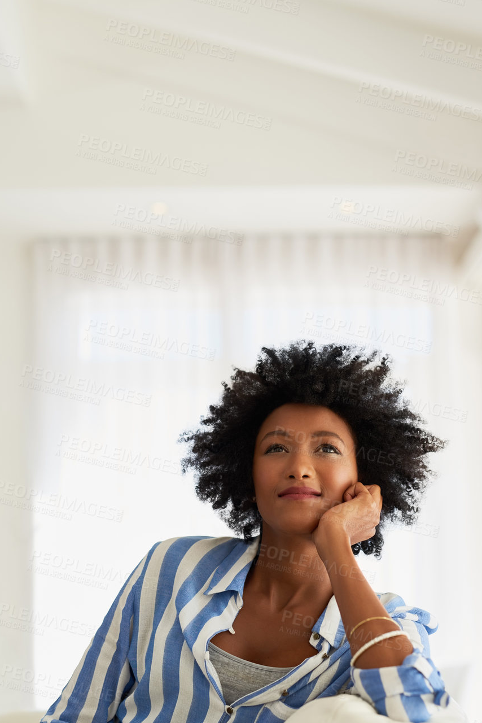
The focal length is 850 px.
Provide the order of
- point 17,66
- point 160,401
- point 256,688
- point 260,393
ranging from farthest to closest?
point 160,401
point 17,66
point 260,393
point 256,688

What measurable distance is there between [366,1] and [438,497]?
215 cm

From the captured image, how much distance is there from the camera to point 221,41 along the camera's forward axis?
316cm

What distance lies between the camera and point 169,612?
1.51 metres

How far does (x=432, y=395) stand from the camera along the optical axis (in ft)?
13.2

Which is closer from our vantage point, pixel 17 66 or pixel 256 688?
pixel 256 688

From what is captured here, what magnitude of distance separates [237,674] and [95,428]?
2.60 m

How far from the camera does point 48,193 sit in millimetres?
3565

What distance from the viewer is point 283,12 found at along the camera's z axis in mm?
3144

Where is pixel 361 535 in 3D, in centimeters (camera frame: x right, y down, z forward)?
(23, 33, 159)

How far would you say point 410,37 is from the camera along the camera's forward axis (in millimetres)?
3134

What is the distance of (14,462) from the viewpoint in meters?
3.95

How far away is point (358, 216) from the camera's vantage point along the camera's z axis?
3939mm

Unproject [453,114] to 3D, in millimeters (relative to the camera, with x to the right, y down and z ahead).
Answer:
(871, -1009, 3508)

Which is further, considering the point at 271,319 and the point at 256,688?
the point at 271,319

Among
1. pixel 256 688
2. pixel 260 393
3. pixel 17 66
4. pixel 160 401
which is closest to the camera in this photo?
pixel 256 688

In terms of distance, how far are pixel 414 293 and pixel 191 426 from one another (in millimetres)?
1263

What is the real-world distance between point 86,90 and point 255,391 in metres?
2.19

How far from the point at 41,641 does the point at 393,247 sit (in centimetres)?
248

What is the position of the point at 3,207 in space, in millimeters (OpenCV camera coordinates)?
(-1039, -675, 3716)

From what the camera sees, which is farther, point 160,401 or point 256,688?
point 160,401

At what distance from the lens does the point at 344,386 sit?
1809 millimetres

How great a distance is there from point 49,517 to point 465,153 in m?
2.41
